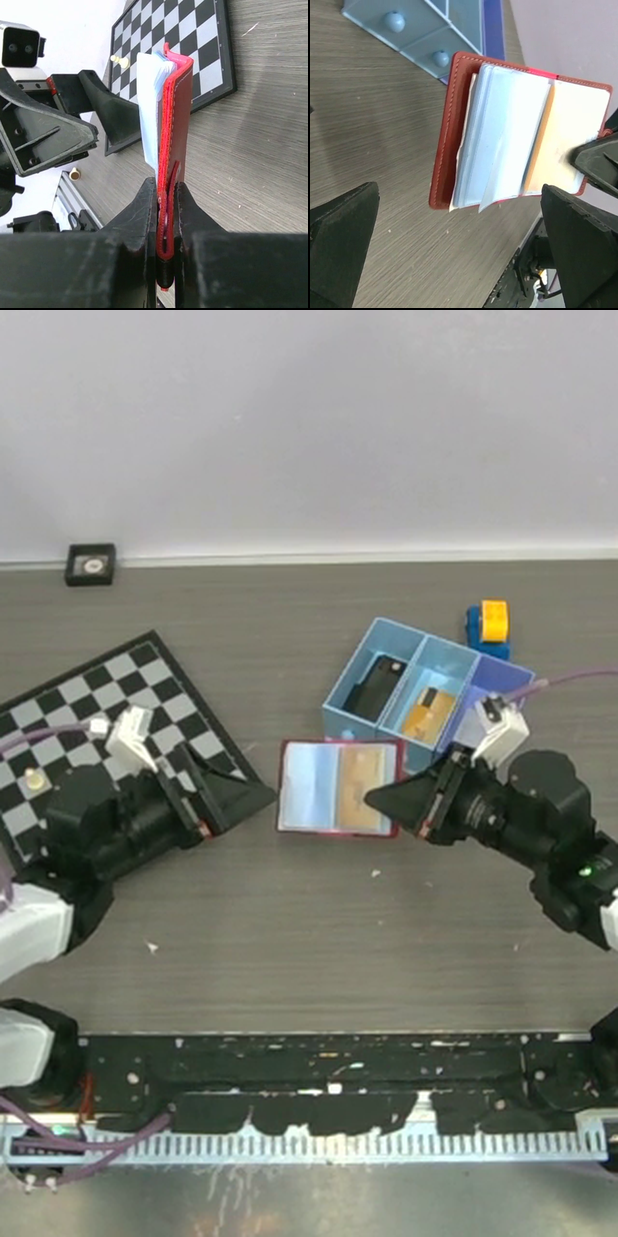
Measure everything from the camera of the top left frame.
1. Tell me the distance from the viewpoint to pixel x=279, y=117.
280 millimetres.
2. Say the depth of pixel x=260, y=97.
303 millimetres.
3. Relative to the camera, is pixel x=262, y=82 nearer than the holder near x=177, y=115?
Nope.
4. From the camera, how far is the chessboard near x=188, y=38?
400 millimetres.
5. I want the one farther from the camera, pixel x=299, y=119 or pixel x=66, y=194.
Pixel x=66, y=194.
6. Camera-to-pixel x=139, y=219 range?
89 millimetres.
